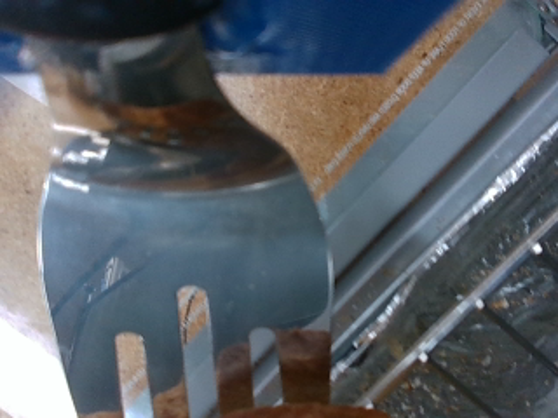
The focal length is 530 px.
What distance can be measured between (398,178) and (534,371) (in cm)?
9.1

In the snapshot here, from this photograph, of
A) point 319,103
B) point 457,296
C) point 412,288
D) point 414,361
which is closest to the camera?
point 414,361

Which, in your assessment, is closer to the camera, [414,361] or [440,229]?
[414,361]

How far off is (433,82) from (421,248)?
0.177ft

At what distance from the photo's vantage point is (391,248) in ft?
0.565

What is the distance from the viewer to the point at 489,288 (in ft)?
0.399

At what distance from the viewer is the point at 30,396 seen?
27.1cm

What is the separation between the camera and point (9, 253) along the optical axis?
0.255m

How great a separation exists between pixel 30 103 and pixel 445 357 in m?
0.204

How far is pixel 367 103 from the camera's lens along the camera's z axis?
9.45 inches

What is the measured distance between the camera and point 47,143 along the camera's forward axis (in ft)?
0.799

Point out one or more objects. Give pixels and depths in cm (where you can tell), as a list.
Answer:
- rack (471, 296): 12.3 cm
- slotted metal spatula (183, 244)

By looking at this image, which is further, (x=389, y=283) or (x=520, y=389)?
(x=520, y=389)

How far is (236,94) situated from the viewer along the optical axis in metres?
0.239

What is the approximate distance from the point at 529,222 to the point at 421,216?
0.043m

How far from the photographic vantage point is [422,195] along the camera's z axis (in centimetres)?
17.6

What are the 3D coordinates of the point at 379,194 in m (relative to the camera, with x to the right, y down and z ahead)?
(0.031, -0.004, 0.179)

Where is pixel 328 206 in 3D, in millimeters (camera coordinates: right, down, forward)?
(14, 0, 183)
